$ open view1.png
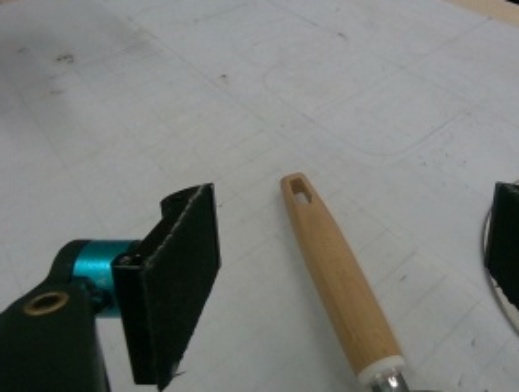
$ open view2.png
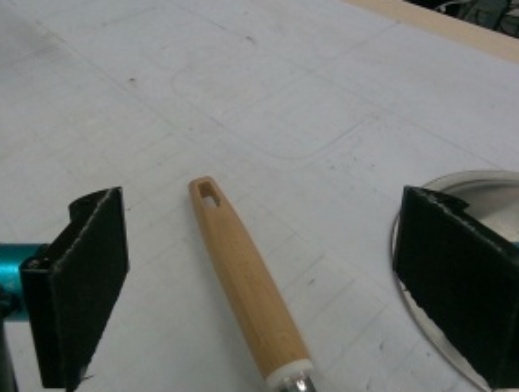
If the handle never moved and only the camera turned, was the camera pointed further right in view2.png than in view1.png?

yes

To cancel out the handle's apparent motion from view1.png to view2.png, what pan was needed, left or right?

left

